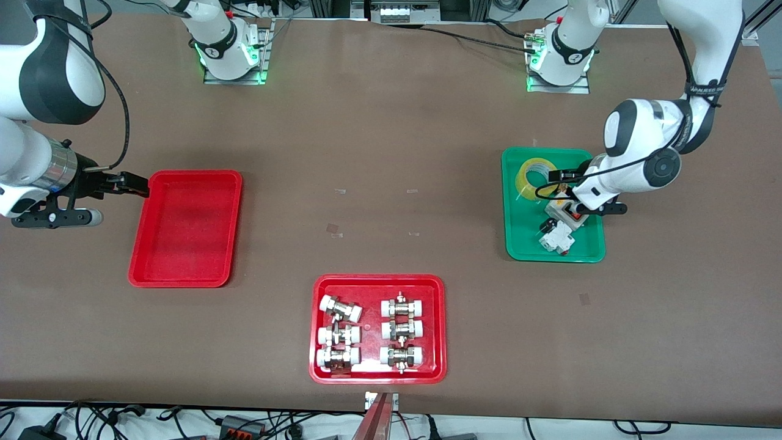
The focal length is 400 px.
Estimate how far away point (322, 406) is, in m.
0.964
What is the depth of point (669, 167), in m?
0.698
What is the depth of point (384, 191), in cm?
114.8
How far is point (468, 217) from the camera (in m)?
1.122
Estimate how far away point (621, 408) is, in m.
0.965
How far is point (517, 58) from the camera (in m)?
1.295
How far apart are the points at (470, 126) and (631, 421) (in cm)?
87.8
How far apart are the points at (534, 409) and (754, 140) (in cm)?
105.5
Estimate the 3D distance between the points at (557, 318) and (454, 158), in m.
0.523
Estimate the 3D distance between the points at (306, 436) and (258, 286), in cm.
38.6
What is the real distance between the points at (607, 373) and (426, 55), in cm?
105.0
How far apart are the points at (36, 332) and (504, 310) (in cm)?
120.9
